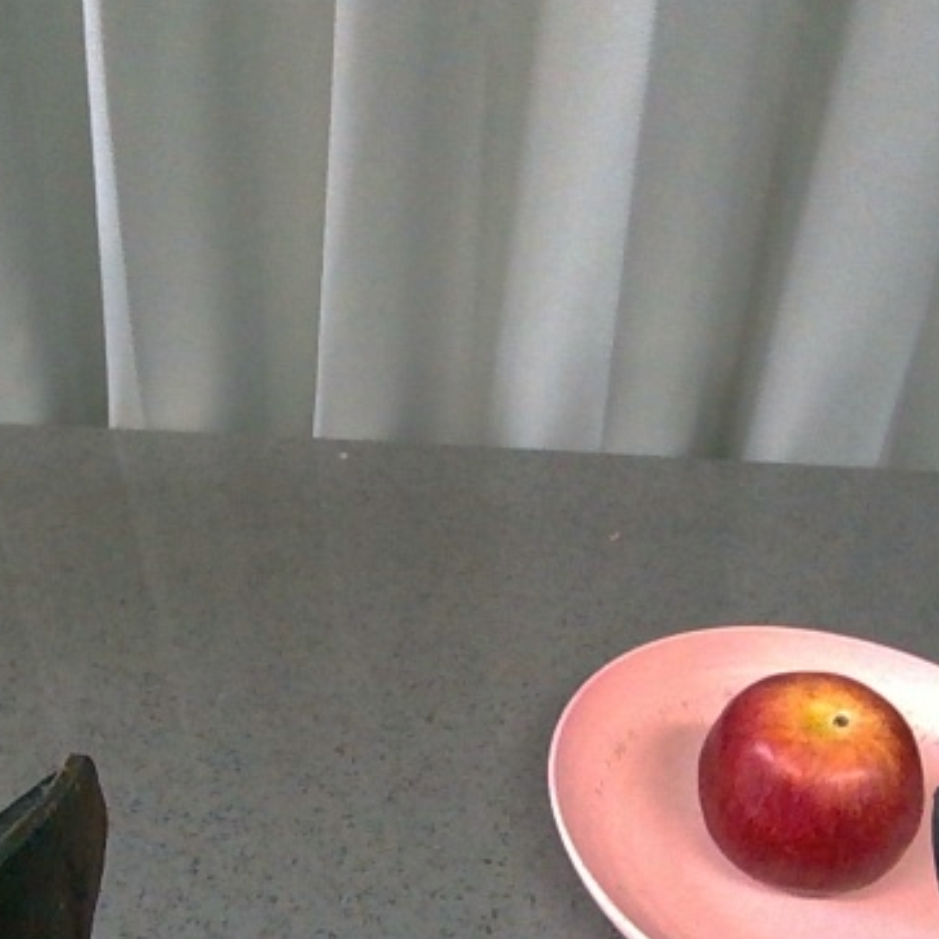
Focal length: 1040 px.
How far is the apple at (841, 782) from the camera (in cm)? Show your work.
Actual span ≈ 7.6 cm
Endpoints: (699, 782), (922, 782)
Span in the image = 922 - 699 = 223 px
Distance = focal length * actual span / span in the image = 1040 * 7.6 / 223 = 35.4 cm
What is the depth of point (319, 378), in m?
0.723
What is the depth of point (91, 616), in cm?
55.8
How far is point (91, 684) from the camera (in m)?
0.504
